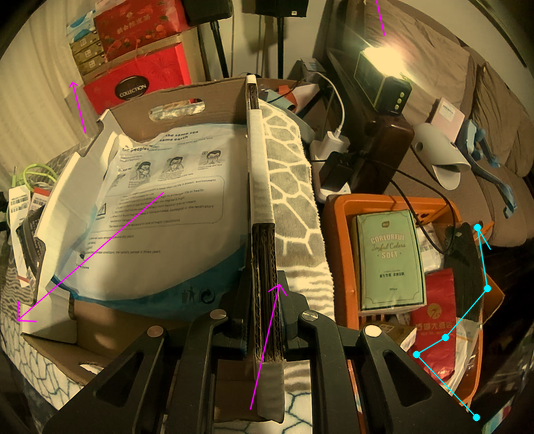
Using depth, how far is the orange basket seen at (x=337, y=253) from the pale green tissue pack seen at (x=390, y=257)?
6.7 cm
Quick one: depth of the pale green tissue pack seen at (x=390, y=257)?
20.5 cm
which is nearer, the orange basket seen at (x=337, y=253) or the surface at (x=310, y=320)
The surface at (x=310, y=320)
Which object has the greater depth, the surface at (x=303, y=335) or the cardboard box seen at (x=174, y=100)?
The cardboard box seen at (x=174, y=100)
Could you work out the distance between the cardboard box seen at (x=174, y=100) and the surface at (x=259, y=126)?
13.7 cm
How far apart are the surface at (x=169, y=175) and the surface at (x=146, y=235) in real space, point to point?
5.9 cm
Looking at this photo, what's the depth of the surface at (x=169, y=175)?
16.5 cm
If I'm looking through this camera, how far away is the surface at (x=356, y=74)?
33.5 cm
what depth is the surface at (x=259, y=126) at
12.2 cm
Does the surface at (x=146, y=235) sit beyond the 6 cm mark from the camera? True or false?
True
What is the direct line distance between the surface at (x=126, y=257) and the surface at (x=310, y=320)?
12.9 cm
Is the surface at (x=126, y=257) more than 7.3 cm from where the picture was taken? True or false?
True
